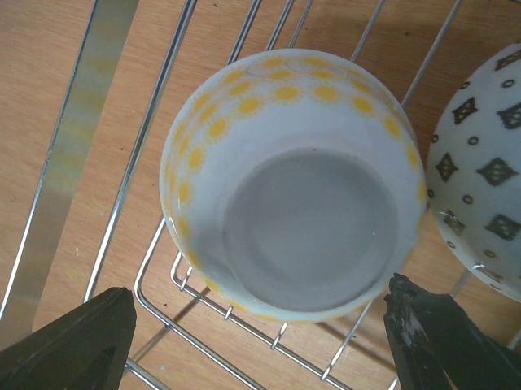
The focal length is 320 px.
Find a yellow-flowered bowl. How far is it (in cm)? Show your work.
Pixel: (291, 182)
Opposite edges: (257, 54), (326, 317)
Apparent span = sqrt((326 - 257)^2 + (317 - 54)^2) = 272 px
Physical span ≈ 9.5 cm
Distance = focal length * physical span / apparent span = 320 * 9.5 / 272 = 11.2 cm
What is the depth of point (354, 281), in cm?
10.6
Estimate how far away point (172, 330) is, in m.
0.222
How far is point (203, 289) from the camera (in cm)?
21.3
